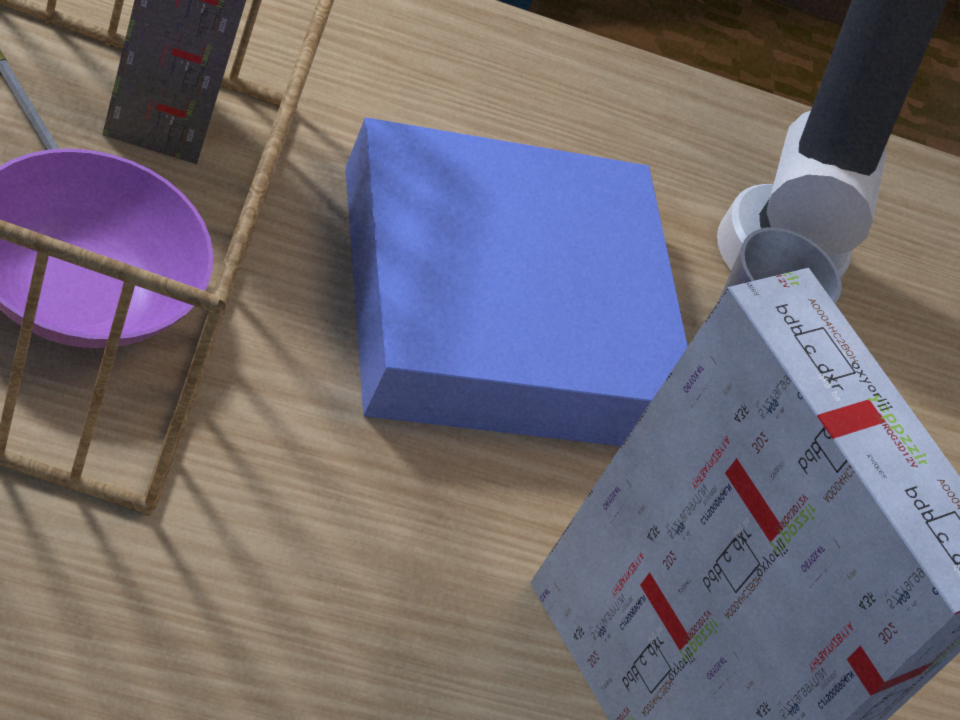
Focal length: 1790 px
Estimate the camera's range to the spot at pixel column 347, row 345. Round it.

In camera coordinates, the spot at pixel column 347, row 345 has a depth of 4 feet.

So how far away from us is the box @ column 507, row 285 in this picture? Round it.

Relative to the camera, the box @ column 507, row 285 sits at a depth of 4 feet.

Find the distance between the bowl @ column 105, row 224 and the box @ column 507, row 285. Round it.

The segment joining the bowl @ column 105, row 224 and the box @ column 507, row 285 has a length of 1 foot.

Is the spot at pixel column 891, row 165 nearer to the camera than the bowl @ column 105, row 224, or the other way round?

Comparing the bowl @ column 105, row 224 and the spot at pixel column 891, row 165, the smaller distance from the camera belongs to the bowl @ column 105, row 224.

